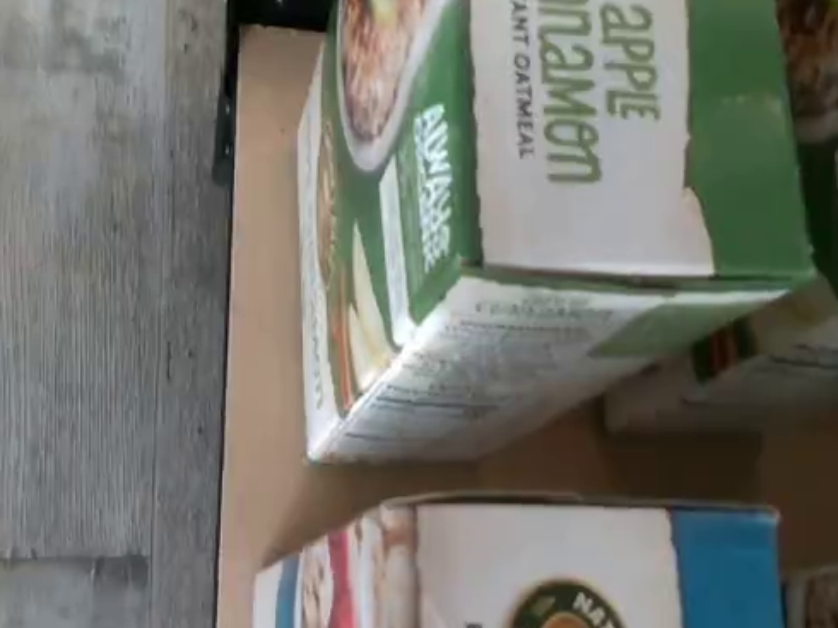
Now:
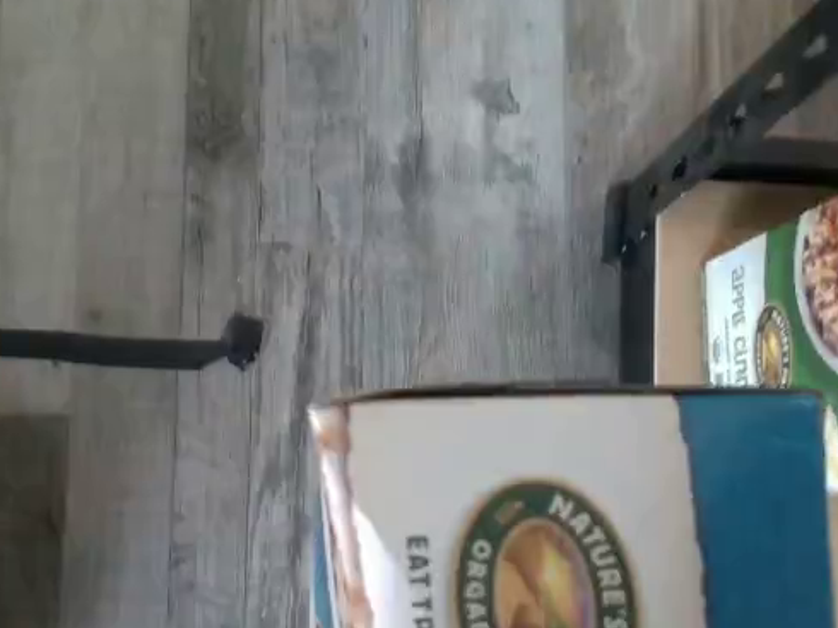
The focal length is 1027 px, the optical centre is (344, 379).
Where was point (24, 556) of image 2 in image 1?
out of view
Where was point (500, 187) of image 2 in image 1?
[71, 77]
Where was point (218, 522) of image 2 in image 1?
out of view
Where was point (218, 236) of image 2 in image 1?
out of view
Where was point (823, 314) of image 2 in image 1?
[350, 78]
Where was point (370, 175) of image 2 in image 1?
out of view
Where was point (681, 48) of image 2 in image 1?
out of view
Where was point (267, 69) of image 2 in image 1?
out of view
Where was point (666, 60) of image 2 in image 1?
out of view
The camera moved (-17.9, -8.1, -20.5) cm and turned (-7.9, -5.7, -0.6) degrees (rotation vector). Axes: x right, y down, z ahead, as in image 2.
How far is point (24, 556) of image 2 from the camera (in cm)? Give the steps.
Match in image 1: out of view, so can't triangulate
Depth ≈ 63.7 cm
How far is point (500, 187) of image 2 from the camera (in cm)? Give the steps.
Match in image 1: (71, 77)
Lens distortion: small
Corrected for the turn = (71, 77) rotated by (7.9, 5.7, 0.6) degrees = (171, -78)
Shift in x = 171 − 500 = -329 px
Pixels from centre = 171 − 344 = -173 px
Depth = (focal length × move right − pixels from centre × move ahead) / shift = (1027 × (-17.9) − (-173) × (-20.5)) / (-329) = (-18383.3 − 3546.5) / (-329) = -21929.8 / (-329) = 66.7 cm
